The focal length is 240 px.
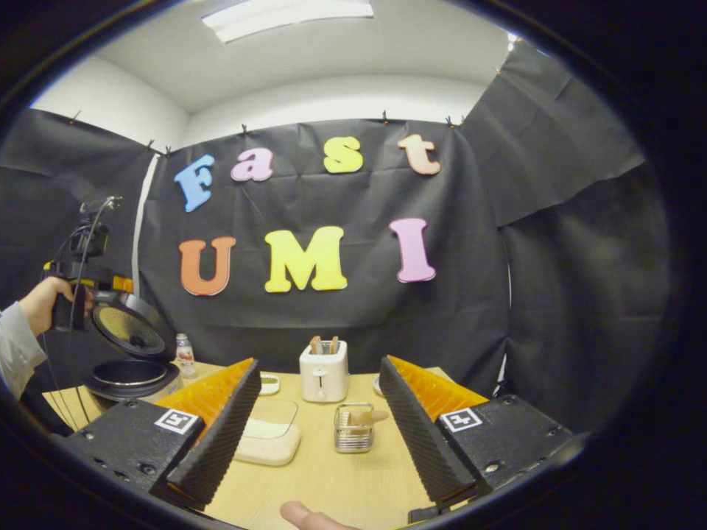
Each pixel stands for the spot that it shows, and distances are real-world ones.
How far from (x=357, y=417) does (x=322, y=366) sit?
0.23m

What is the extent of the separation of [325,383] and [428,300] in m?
0.58

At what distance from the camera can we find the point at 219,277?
0.94m

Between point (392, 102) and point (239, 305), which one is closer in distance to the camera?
point (239, 305)

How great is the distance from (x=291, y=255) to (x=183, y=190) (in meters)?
0.74

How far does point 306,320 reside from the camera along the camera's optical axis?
0.95 meters

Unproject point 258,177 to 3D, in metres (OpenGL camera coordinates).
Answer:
(-0.457, 0.508, -1.043)

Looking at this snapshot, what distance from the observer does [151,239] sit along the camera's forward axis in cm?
87.6

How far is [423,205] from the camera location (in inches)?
40.57

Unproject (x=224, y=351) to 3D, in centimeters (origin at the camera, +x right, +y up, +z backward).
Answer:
(-56.8, -45.0, -89.1)

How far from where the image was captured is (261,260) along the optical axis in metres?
0.98

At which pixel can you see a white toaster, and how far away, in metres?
[323,373], 0.557 metres

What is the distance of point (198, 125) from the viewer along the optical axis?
1423 mm

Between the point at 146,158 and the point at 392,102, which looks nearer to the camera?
the point at 146,158

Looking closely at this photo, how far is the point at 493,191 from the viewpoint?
39.15 inches

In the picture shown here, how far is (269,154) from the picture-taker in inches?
42.16

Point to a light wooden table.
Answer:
(313,478)

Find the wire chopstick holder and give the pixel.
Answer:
[354, 430]

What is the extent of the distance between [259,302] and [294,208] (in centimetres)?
50.7
